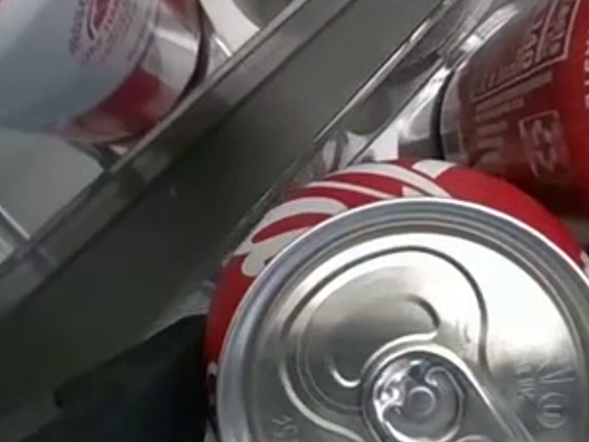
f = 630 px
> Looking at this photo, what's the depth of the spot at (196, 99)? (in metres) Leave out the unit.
0.205
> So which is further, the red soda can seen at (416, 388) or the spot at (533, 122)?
spot at (533, 122)
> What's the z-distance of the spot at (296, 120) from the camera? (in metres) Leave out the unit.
0.205
